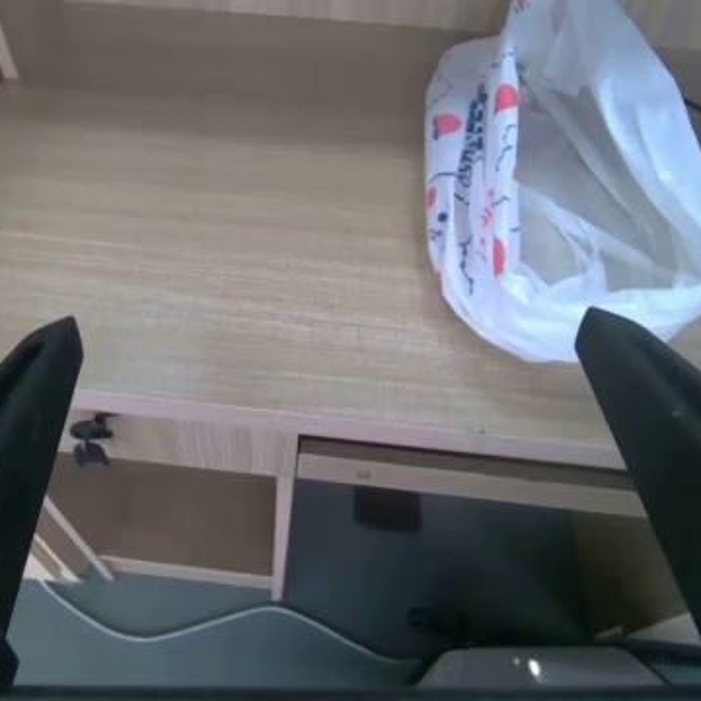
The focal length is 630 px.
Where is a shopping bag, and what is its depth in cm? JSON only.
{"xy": [559, 185], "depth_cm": 53.0}
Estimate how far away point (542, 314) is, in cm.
40.6
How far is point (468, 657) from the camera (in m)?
0.943
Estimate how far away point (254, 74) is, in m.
0.629
